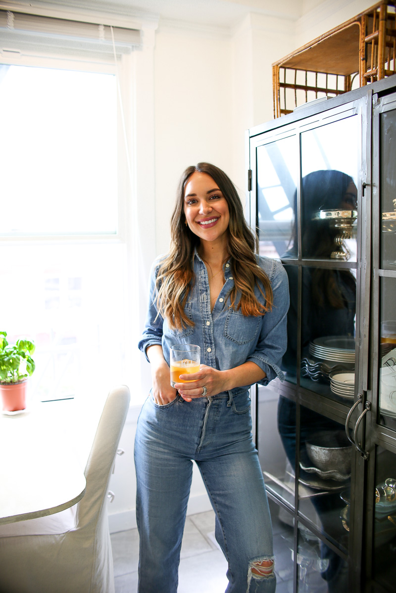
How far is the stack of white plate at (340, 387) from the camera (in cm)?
138.6
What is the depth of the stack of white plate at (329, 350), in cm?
144.6
